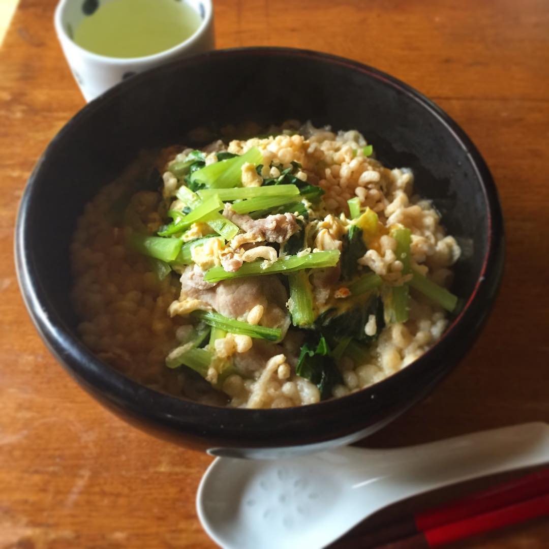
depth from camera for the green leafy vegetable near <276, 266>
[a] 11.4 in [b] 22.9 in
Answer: [a] 11.4 in
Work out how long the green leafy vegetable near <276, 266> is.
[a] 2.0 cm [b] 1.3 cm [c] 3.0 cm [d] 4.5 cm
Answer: [d] 4.5 cm
